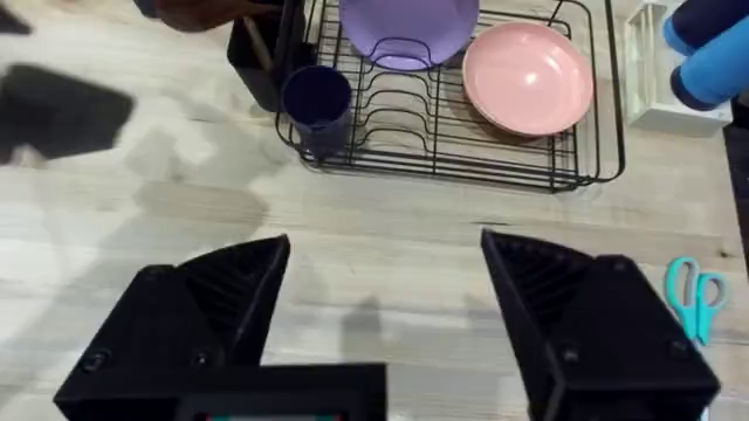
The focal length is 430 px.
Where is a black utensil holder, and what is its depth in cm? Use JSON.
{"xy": [279, 25], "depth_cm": 50.3}
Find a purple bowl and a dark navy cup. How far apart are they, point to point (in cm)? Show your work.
Purple bowl: pixel (410, 33), depth ≈ 57.3 cm
Dark navy cup: pixel (316, 94), depth ≈ 49.7 cm
Offset in the image plane ≈ 15.2 cm
Depth offset = 57.3 − 49.7 = 7.6 cm
Total distance = √(offset in the image plane² + depth offset²) = √(15.2² + 7.6²) = 17.0 cm
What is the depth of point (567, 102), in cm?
57.8
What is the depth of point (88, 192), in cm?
52.9
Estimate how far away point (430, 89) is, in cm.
60.1
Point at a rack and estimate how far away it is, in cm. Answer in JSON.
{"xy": [423, 135], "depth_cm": 58.1}
